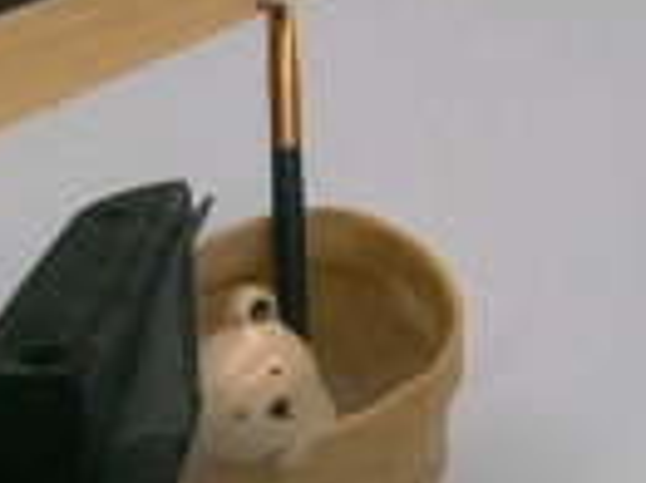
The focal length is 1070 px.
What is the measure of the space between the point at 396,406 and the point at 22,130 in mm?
234

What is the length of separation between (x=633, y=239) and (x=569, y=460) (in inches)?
4.02

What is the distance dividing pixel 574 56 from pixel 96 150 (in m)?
0.208

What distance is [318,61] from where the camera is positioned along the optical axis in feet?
1.478

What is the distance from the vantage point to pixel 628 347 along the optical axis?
346 millimetres

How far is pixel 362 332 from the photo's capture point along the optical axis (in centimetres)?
29.4

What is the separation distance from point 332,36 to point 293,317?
0.752ft

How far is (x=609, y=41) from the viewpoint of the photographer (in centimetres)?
47.2

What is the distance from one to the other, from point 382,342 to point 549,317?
0.285 feet

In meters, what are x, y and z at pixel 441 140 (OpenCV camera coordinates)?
(0.046, -0.040, 0.417)

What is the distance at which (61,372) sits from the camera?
0.234 ft

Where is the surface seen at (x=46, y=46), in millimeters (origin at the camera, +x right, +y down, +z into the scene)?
(-125, -88, 486)

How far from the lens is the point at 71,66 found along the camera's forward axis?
477mm

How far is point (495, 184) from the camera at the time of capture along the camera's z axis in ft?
1.311

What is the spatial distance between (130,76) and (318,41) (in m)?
0.082

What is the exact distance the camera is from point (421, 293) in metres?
0.265

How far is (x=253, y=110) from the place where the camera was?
0.425 metres

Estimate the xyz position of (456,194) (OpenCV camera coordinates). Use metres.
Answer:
(0.050, -0.017, 0.396)
